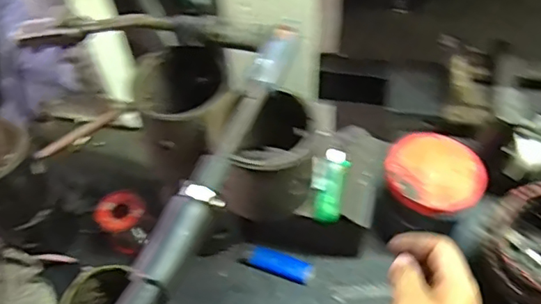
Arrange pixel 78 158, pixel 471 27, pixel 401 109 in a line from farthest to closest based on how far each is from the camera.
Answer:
1. pixel 471 27
2. pixel 401 109
3. pixel 78 158

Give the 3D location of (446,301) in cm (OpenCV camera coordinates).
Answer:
(12.1, 10.3, 37.2)

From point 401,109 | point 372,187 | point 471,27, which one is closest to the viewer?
point 372,187

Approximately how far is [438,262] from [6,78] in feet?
1.811

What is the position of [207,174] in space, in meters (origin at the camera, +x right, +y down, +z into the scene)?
(-0.046, 0.017, 0.401)

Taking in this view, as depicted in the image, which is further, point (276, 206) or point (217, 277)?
point (217, 277)

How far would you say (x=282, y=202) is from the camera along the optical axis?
1.475 feet

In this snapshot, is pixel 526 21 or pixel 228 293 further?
pixel 526 21

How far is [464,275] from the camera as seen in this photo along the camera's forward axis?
0.385 meters

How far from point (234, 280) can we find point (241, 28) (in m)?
0.286

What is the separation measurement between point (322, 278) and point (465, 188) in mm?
180

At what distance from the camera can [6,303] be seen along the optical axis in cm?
57.9

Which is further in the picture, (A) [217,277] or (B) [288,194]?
(A) [217,277]

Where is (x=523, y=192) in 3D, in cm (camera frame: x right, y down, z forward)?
(24.3, 3.9, 52.2)

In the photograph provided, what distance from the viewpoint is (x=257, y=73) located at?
44.1cm

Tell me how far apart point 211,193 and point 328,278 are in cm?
26.0

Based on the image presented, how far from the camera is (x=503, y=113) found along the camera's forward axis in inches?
21.50

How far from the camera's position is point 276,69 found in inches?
17.58

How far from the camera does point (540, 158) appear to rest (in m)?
0.571

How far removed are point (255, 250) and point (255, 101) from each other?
0.246m

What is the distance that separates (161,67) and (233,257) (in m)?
0.237

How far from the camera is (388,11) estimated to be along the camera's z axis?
7.212 ft

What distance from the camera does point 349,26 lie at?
2281mm
